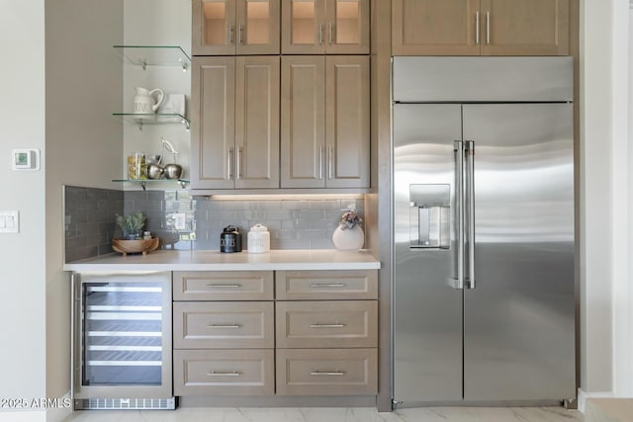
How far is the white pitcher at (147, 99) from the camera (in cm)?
258.4
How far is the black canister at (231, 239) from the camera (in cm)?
268.4
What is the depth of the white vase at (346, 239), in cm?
268.4
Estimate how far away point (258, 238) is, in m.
2.66
